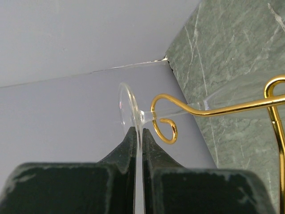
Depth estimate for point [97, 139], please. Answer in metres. About 0.428 metres
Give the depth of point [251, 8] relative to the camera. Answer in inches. About 12.0 inches
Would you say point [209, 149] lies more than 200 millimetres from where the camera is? Yes
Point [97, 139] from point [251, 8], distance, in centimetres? About 41.3 centimetres
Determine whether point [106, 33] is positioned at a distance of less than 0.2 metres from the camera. No
